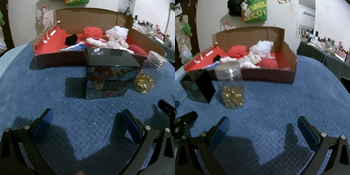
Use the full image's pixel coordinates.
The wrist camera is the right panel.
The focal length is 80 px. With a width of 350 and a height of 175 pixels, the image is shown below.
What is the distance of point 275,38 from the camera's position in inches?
13.66

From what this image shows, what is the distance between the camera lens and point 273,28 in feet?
1.026

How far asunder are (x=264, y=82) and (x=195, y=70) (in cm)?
16.7

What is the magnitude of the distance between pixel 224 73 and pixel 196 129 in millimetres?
117

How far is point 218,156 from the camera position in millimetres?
74

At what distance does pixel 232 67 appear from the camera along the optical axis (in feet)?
0.354

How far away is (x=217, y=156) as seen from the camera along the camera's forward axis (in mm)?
74

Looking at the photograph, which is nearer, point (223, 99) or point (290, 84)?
point (223, 99)

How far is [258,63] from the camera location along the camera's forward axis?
26.2 cm

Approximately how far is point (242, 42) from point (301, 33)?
1.107 meters

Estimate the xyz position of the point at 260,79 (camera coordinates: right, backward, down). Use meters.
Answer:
(-0.005, -0.201, -0.020)

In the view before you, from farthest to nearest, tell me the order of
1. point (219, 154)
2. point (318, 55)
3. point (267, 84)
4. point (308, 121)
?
1. point (318, 55)
2. point (267, 84)
3. point (308, 121)
4. point (219, 154)

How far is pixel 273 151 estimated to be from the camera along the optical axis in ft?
0.285

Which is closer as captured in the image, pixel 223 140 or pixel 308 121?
pixel 223 140

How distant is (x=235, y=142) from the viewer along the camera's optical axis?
0.095m

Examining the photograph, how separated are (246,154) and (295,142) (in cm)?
7.3

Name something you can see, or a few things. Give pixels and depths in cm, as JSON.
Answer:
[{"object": "blue mat", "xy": [276, 102], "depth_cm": 15.8}, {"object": "red-lined carton", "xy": [269, 76], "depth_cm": 19.2}]

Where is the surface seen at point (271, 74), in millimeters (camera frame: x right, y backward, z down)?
(21, -184, -30)
